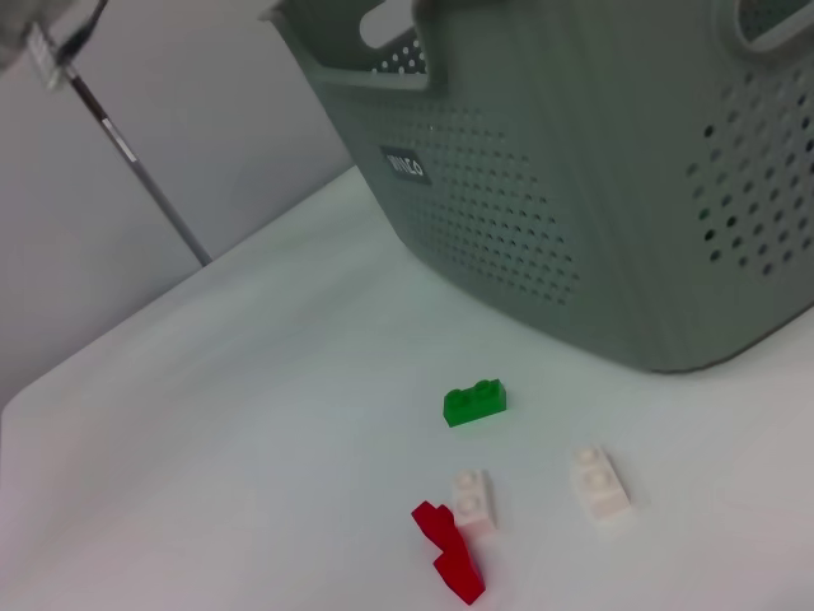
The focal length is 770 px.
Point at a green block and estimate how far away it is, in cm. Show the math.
Location: (473, 402)
Edge pixels: (443, 412), (506, 391)
Apparent span = sqrt((506 - 443)**2 + (412 - 391)**2) = 66 px
Actual span ~ 3.4 cm
Distance from the camera = focal length * actual span / apparent span = 770 * 3.4 / 66 = 39.7 cm
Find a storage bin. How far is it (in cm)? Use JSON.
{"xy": [611, 191], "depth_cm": 29.3}
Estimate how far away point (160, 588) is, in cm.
40.7
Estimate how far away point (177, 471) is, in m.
0.496
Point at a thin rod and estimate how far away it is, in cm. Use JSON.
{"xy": [129, 153], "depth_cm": 75.6}
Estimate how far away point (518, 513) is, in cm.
33.3
